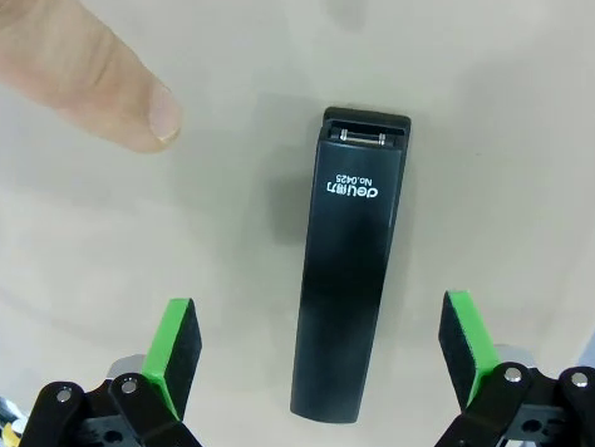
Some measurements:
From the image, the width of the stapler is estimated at 1 inch.
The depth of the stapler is 6 inches.
